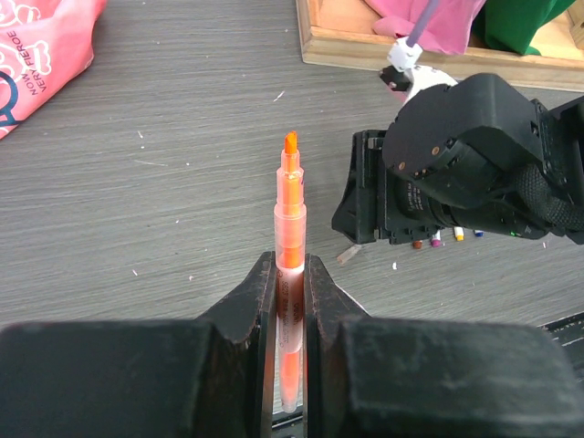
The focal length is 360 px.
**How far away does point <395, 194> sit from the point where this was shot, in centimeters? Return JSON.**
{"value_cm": 29.9}

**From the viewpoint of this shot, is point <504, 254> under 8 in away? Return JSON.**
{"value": false}

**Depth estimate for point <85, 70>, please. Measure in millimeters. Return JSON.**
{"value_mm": 435}

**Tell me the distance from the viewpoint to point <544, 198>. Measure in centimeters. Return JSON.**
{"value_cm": 19.2}

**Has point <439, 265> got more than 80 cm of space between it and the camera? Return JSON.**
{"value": false}

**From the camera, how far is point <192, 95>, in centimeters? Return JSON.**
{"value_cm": 45.6}

